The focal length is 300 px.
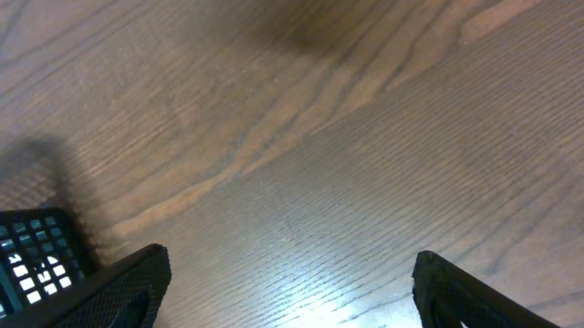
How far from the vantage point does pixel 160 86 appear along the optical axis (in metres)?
0.29

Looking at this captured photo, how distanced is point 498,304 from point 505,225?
0.750 feet

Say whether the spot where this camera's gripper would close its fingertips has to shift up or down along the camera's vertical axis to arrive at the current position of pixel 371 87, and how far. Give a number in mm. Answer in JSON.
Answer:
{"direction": "up", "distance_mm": 100}

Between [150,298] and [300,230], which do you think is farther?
[300,230]

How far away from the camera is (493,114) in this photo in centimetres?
24.4

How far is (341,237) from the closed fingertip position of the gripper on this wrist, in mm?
182

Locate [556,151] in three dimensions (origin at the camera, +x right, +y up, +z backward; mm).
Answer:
(216, 9, -237)

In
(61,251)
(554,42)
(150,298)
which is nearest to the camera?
(150,298)

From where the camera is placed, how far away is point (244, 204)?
0.921ft

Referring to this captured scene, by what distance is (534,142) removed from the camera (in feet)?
0.79

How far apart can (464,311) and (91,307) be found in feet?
0.27

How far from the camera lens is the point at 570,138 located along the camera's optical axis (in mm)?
235

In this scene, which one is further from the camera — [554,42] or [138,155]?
[138,155]

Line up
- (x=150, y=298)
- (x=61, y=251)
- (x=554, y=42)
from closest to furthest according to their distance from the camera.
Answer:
(x=150, y=298), (x=554, y=42), (x=61, y=251)

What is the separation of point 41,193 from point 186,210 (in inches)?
6.66

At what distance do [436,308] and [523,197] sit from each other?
221mm

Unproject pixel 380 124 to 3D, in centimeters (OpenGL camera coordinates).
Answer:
(8.0, 3.4, -25.8)

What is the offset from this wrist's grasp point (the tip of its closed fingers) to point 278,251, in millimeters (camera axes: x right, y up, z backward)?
(-10, -48, -182)

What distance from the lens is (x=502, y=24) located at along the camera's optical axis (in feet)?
0.79

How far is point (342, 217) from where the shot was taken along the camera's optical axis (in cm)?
26.6

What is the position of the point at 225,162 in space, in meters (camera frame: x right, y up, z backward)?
(-0.060, 0.000, -0.282)

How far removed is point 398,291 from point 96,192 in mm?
312

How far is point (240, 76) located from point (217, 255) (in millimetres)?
173

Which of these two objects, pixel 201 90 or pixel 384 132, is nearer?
pixel 384 132

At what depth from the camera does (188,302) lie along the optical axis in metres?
0.29

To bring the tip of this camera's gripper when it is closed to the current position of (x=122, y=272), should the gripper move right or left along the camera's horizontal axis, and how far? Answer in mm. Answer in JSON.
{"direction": "left", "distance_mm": 43}

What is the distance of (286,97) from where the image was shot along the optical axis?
0.889 feet
